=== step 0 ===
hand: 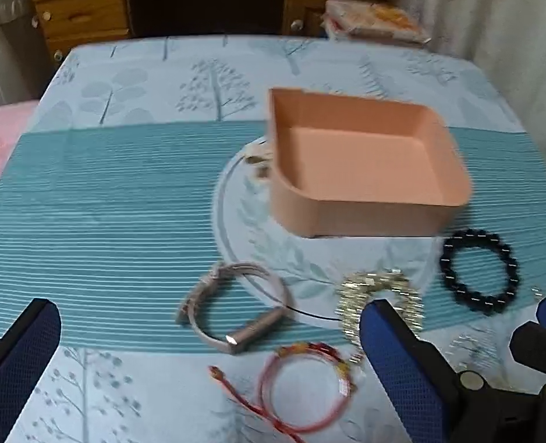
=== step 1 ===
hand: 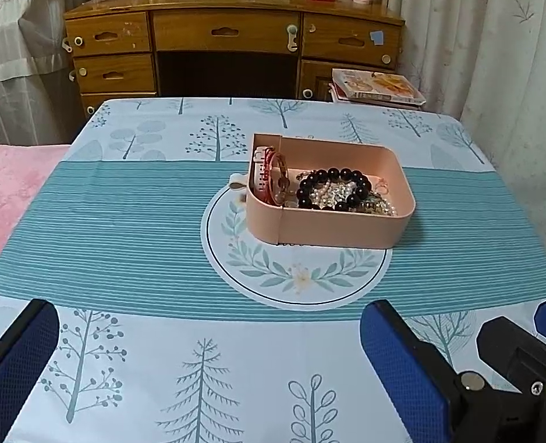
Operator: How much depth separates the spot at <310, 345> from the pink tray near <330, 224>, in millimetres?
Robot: 56
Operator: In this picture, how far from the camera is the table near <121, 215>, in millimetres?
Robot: 374
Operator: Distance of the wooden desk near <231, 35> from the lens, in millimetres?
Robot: 1054
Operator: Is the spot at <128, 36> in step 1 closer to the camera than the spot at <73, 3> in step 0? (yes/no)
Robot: No
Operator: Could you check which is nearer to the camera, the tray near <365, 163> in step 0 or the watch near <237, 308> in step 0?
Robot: watch
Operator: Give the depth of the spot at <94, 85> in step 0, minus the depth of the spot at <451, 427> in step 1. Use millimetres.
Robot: 315
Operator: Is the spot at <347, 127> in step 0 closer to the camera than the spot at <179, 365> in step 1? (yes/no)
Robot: No
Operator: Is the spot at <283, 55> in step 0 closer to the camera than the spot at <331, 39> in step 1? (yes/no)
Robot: Yes
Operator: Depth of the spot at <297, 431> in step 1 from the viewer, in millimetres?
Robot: 233
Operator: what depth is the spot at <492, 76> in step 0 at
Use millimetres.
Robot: 606
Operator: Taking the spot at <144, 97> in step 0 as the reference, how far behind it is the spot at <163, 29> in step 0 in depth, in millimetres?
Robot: 811
